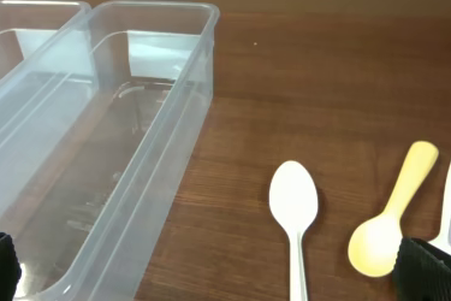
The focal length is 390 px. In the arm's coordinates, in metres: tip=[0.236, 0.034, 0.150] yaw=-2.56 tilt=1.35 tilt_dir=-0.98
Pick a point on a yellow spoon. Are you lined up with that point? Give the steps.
Yellow spoon: pixel (375, 238)
Going straight down, the gripper lands: below the picture
Error right in the picture ≈ 0.108 m
Error up in the picture ≈ 0.104 m
Picture right, in the arm's axes = (cos(yaw), sin(yaw)) = (cos(-2.56), sin(-2.56)) = (-0.836, -0.549)
Picture up, in the arm's axes = (-sin(yaw), cos(yaw)) = (0.549, -0.836)
Move = error right * picture right + error up * picture up = 0.108 * (-0.836, -0.549) + 0.104 * (0.549, -0.836) = (-0.033, -0.146) m
Target = tip + move = (0.236, 0.034) + (-0.033, -0.146) = (0.203, -0.112) m
Length of the move = sqrt((-0.033)^2 + (-0.146)^2) = 0.150 m
Lined up (within 0.02 m)? 0.150 >= 0.02, so no
